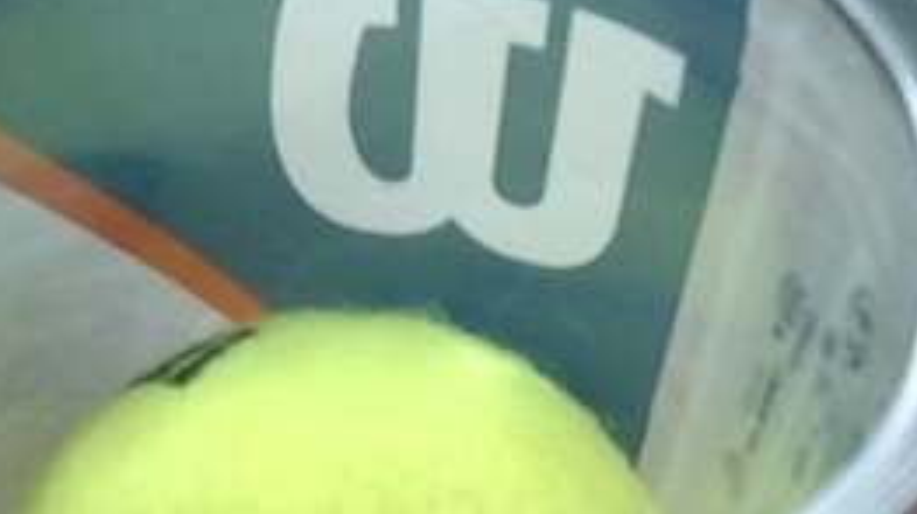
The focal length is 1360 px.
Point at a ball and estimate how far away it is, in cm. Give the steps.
Pixel: (330, 477)
Opposite edges: (43, 479), (638, 479)
Apparent size = 638 − 43 = 595 px
Real size ≈ 6.5 cm
Distance = focal length × real size / apparent size = 1360 × 6.5 / 595 = 14.9 cm
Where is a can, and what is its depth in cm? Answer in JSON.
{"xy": [152, 54], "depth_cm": 12.9}
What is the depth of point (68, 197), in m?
0.133
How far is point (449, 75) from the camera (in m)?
0.132
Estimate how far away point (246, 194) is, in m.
0.140
